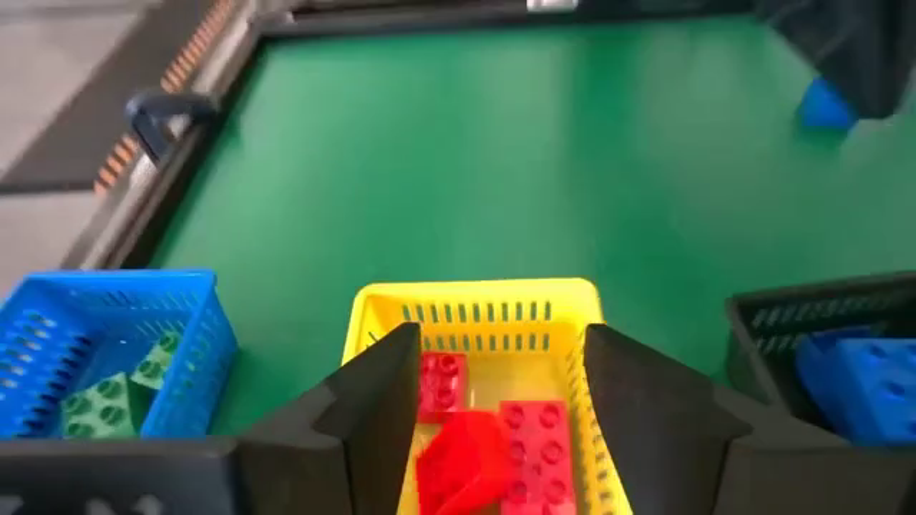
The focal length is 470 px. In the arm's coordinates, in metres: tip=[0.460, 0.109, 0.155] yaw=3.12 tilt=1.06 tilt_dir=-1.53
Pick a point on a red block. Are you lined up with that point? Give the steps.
Red block: at (541, 491)
Where the gripper would land if lowered straight down: (518, 483)
Gap right in the image ≈ 0.009 m
Gap up in the image ≈ -0.003 m
Image right, in the arm's axes = (cos(yaw), sin(yaw)) = (cos(3.12), sin(3.12)) = (-1.000, 0.022)
Image up, in the arm's axes = (-sin(yaw), cos(yaw)) = (-0.022, -1.000)
Move = gap right × image right + gap up × image up = 0.009 × (-1.000, 0.022) + (-0.003) × (-0.022, -1.000) = (-0.009, 0.003) m
Target = tip + move = (0.460, 0.109) + (-0.009, 0.003) = (0.451, 0.112) m
Distance to move = √((-0.009)² + 0.003²) = 0.009 m
Lined up (within 0.02 m)? 0.009 < 0.02, so yes
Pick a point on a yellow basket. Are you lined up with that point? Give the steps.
Yellow basket: at (513, 322)
Where the gripper would land if lowered straight down: (518, 483)
Gap right in the image ≈ 0.003 m
Gap up in the image ≈ 0.071 m
Image right, in the arm's axes = (cos(yaw), sin(yaw)) = (cos(3.12), sin(3.12)) = (-1.000, 0.022)
Image up, in the arm's axes = (-sin(yaw), cos(yaw)) = (-0.022, -1.000)
Move = gap right × image right + gap up × image up = 0.003 × (-1.000, 0.022) + 0.071 × (-0.022, -1.000) = (-0.005, -0.071) m
Target = tip + move = (0.460, 0.109) + (-0.005, -0.071) = (0.455, 0.038) m
Distance to move = √((-0.005)² + (-0.071)²) = 0.071 m
Lined up (within 0.02 m)? 0.071 ≥ 0.02, so no
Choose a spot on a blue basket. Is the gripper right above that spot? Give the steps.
Blue basket: at (83, 319)
Where the gripper would land if lowered straight down: (518, 483)
Gap right in the image ≈ -0.251 m
Gap up in the image ≈ 0.098 m
Image right, in the arm's axes = (cos(yaw), sin(yaw)) = (cos(3.12), sin(3.12)) = (-1.000, 0.022)
Image up, in the arm's axes = (-sin(yaw), cos(yaw)) = (-0.022, -1.000)
Move = gap right × image right + gap up × image up = -0.251 × (-1.000, 0.022) + 0.098 × (-0.022, -1.000) = (0.249, -0.104) m
Target = tip + move = (0.460, 0.109) + (0.249, -0.104) = (0.709, 0.005) m
Distance to move = √(0.249² + (-0.104)²) = 0.270 m
Lined up (within 0.02 m)? 0.270 ≥ 0.02, so no
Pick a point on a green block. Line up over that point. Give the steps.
Green block: at (106, 408)
Where the gripper would land if lowered straight down: (518, 483)
Gap right in the image ≈ -0.208 m
Gap up in the image ≈ 0.042 m
Image right, in the arm's axes = (cos(yaw), sin(yaw)) = (cos(3.12), sin(3.12)) = (-1.000, 0.022)
Image up, in the arm's axes = (-sin(yaw), cos(yaw)) = (-0.022, -1.000)
Move = gap right × image right + gap up × image up = -0.208 × (-1.000, 0.022) + 0.042 × (-0.022, -1.000) = (0.207, -0.047) m
Target = tip + move = (0.460, 0.109) + (0.207, -0.047) = (0.667, 0.062) m
Distance to move = √(0.207² + (-0.047)²) = 0.212 m
Lined up already (within 0.02 m)? 0.212 ≥ 0.02, so no
